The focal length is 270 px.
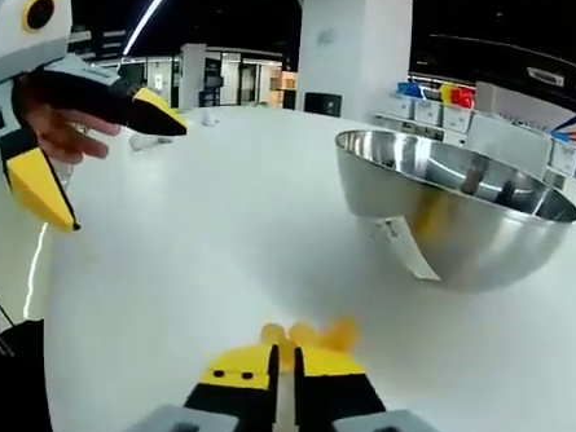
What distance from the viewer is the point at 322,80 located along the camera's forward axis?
9.469ft

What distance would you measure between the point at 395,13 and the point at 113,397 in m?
3.71

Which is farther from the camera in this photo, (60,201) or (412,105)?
(412,105)

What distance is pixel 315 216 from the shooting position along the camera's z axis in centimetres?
28.4

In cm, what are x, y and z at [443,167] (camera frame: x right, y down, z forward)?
(15.2, -4.7, 23.3)

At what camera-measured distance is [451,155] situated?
0.23 metres

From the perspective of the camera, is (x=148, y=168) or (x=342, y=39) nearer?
(x=148, y=168)

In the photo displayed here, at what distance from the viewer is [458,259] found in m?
0.12

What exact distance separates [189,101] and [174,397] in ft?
21.46

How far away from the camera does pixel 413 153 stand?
237 mm

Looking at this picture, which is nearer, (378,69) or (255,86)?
(378,69)

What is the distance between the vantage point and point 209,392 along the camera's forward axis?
0.223ft

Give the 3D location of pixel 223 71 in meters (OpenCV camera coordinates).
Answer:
(-1.445, -3.239, 5.389)

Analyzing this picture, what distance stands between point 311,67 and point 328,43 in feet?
1.29

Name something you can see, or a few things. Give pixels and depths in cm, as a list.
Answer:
- yellow QQ candy packet [311,335]: 14.2 cm
- stainless steel bowl [448,206]: 10.6 cm
- white table [207,238]: 22.5 cm
- white label [407,251]: 13.9 cm

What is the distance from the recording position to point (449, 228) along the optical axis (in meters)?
0.11

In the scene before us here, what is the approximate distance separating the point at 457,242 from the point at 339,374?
3.22 inches

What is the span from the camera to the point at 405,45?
2.71 metres
